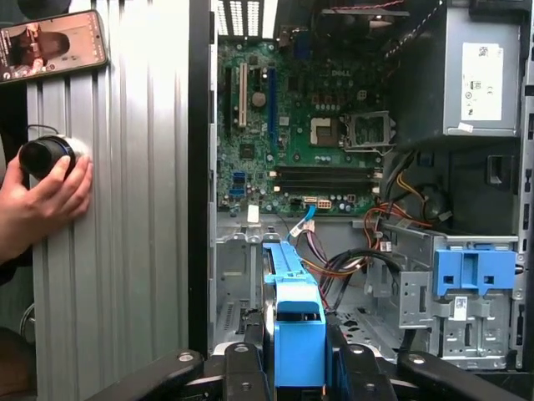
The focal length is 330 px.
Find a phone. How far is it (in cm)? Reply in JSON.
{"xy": [52, 46], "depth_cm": 46.1}
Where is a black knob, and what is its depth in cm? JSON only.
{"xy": [46, 156], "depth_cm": 43.3}
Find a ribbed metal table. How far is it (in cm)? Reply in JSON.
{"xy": [125, 251], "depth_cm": 49.0}
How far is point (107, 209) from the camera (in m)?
0.48
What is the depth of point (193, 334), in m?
0.32
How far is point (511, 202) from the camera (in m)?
0.35
